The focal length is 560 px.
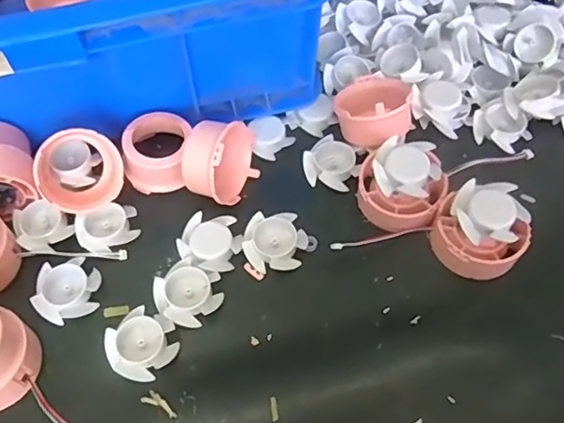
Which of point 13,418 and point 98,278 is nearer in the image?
point 13,418

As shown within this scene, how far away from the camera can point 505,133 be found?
1.281ft

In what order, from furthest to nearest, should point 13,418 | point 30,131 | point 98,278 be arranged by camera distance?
point 30,131 → point 98,278 → point 13,418

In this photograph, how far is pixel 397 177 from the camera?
339 mm

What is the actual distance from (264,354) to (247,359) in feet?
0.034

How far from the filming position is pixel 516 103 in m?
0.391

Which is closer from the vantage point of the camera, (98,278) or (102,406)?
(102,406)

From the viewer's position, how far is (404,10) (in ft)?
1.408

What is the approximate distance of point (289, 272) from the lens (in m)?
0.350

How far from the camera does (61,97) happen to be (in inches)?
15.21

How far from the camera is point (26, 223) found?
1.179ft

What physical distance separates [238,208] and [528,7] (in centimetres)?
26.9

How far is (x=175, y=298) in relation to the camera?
0.339m

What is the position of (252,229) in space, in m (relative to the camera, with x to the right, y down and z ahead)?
(-0.019, 0.012, 0.355)

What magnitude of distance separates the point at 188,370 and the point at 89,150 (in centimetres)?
16.5

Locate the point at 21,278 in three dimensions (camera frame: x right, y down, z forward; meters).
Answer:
(-0.164, 0.042, 0.344)

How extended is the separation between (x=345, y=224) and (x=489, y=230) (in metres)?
0.088

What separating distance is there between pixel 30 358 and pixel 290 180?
7.80 inches

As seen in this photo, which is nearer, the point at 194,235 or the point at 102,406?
the point at 102,406

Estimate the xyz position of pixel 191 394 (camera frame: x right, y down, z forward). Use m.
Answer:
(-0.051, 0.103, 0.310)

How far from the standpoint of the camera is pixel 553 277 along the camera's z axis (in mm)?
348

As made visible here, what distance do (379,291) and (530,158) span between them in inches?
5.33

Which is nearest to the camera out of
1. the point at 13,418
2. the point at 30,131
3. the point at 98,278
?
the point at 13,418
